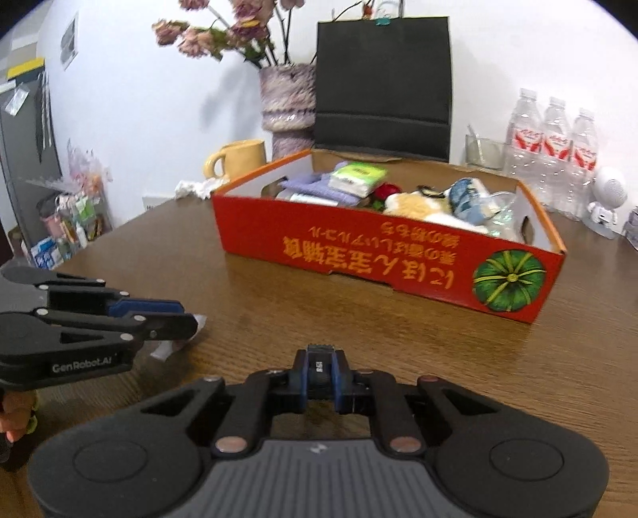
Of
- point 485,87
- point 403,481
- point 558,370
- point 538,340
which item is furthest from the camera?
point 485,87

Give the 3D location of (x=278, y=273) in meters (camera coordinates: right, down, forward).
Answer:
(-0.040, -0.013, 0.280)

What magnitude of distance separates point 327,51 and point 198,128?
0.56 m

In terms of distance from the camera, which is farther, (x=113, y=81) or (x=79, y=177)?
(x=79, y=177)

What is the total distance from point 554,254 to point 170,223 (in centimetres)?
48.0

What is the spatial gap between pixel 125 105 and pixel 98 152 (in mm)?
479

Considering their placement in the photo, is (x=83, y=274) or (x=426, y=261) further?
(x=83, y=274)

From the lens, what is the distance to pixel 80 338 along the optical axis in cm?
10.6

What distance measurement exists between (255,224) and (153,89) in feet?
3.30

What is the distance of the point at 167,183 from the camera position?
3.315 feet

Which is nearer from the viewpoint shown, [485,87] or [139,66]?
[485,87]

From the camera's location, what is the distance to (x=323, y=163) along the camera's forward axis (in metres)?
0.44

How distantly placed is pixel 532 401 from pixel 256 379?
0.18 m

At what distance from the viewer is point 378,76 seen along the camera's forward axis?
0.41 metres

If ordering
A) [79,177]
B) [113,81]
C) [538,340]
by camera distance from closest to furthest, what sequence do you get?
[538,340] < [113,81] < [79,177]

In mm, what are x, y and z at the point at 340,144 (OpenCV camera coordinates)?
(39, -268, 512)

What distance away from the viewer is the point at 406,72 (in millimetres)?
383

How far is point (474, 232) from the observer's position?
187 millimetres

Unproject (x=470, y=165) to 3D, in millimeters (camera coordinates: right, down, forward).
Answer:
(281, -228, 469)

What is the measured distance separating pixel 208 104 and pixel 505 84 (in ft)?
2.58

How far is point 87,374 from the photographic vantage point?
0.333ft

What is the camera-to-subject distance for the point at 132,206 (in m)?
1.25

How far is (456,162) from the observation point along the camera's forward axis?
52.5cm
